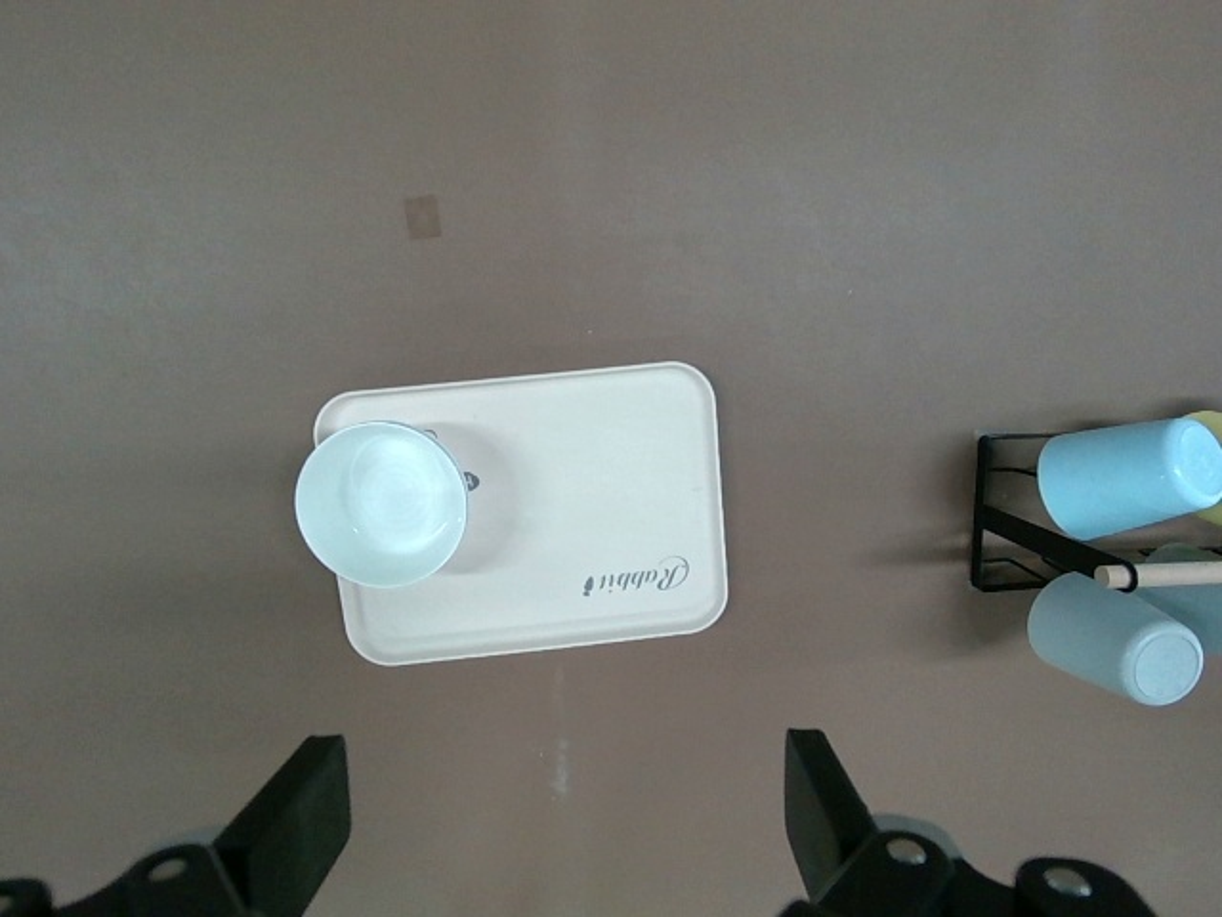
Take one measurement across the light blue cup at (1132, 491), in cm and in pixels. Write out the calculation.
Actual span ≈ 6.7 cm
Opposite edges: (1123, 424), (1138, 528)
Span in pixels = √((1138 - 1123)² + (528 - 424)²) = 105 px
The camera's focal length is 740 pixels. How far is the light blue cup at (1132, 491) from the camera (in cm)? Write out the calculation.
Distance = focal length × actual span / span in pixels = 740 × 6.7 / 105 = 47.2 cm
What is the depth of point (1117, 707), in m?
0.651
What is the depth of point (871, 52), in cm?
54.2
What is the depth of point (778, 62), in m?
0.539
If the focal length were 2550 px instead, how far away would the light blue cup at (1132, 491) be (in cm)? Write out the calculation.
Distance = focal length × actual span / span in pixels = 2550 × 6.7 / 105 = 162.7 cm
